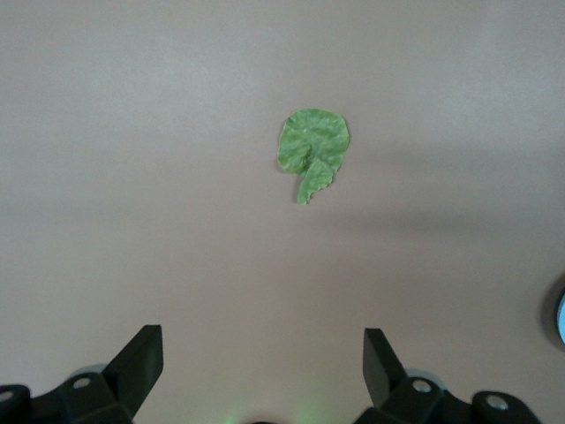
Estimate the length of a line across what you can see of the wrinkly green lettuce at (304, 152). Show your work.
Real span ≈ 10.0 cm
Endpoints: (279, 142), (339, 166)
Span in pixels = sqrt((339 - 279)^2 + (166 - 142)^2) = 65 px
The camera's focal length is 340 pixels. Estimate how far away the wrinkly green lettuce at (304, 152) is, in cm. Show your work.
Distance from the camera = focal length * real span / span in pixels = 340 * 10.0 / 65 = 52.3 cm
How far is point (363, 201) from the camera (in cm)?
55.4
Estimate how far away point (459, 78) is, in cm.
49.8
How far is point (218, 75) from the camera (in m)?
0.51
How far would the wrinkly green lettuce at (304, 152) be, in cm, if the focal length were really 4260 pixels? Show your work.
Distance from the camera = focal length * real span / span in pixels = 4260 * 10.0 / 65 = 655.4 cm
